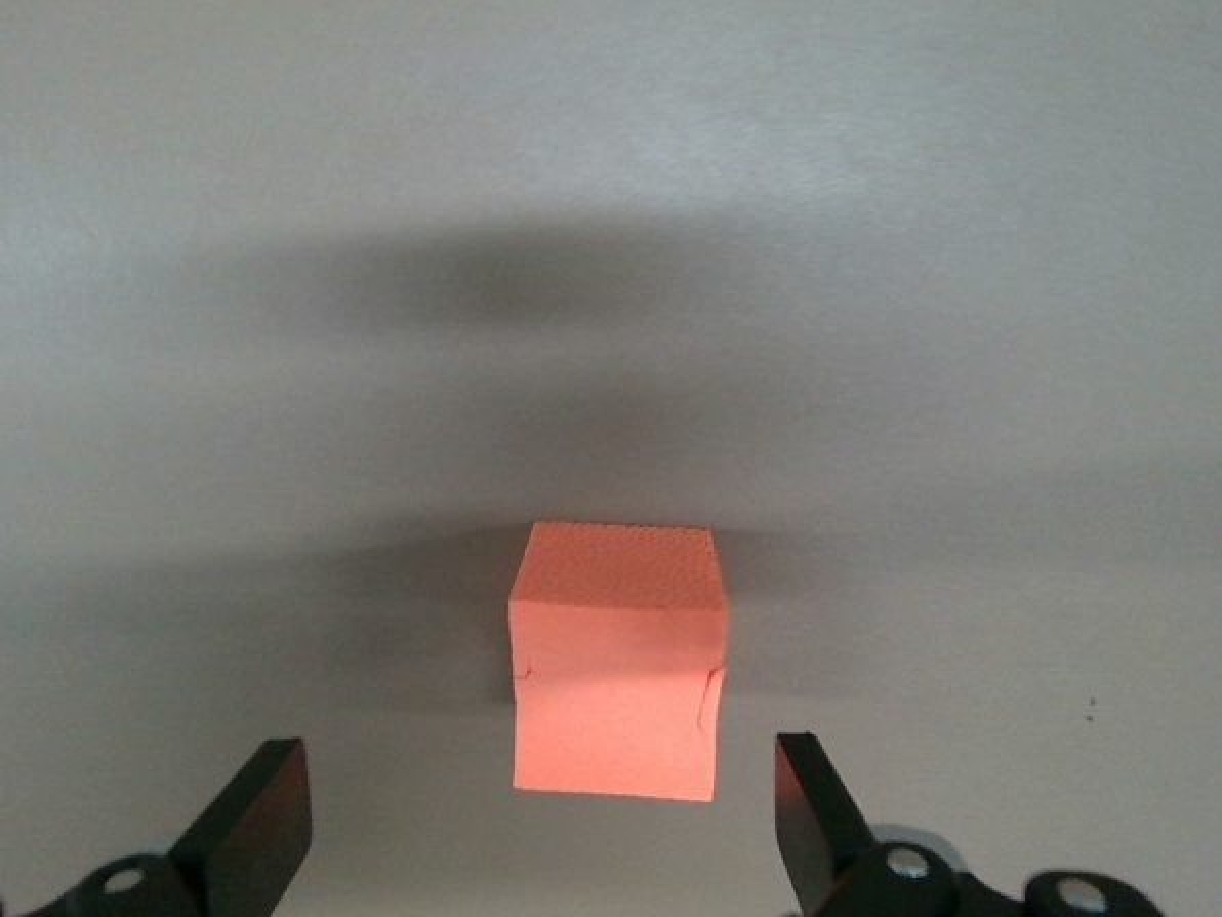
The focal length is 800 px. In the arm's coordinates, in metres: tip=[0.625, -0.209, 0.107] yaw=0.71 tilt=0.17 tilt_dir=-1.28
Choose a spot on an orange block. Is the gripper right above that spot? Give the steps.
Orange block: at (616, 606)
Going straight down, the gripper lands at: (570, 610)
Offset right in the picture ≈ 0.013 m
Offset up in the picture ≈ 0.000 m
Picture right, in the arm's axes = (cos(yaw), sin(yaw)) = (cos(0.71), sin(0.71)) = (0.758, 0.652)
Picture up, in the arm's axes = (-sin(yaw), cos(yaw)) = (-0.652, 0.758)
Move = offset right × picture right + offset up × picture up = 0.013 × (0.758, 0.652) + 0.000 × (-0.652, 0.758) = (0.010, 0.008) m
Target = tip + move = (0.625, -0.209) + (0.010, 0.008) = (0.635, -0.201) m
Distance to move = √(0.010² + 0.008²) = 0.013 m
Lined up (within 0.02 m)? 0.013 < 0.02, so yes
